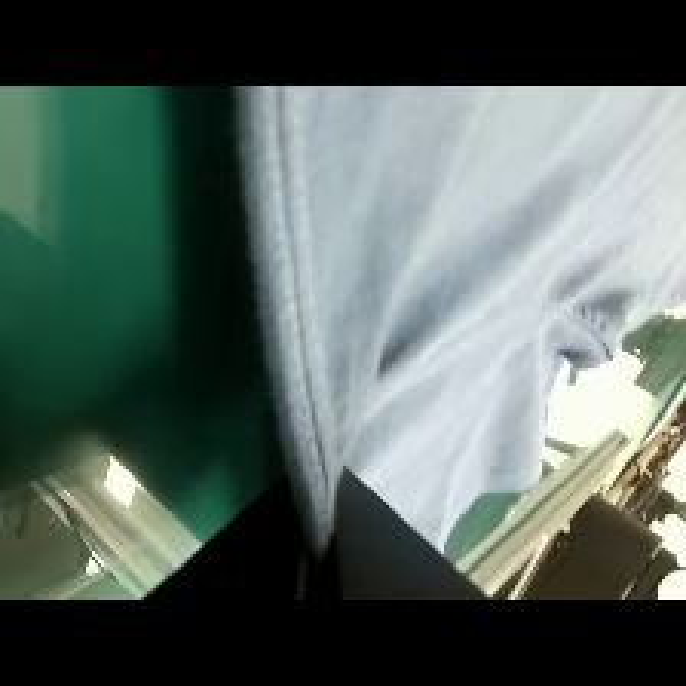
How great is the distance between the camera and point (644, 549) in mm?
694

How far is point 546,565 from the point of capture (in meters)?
0.711

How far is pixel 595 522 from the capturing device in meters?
0.714

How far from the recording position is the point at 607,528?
2.323 ft
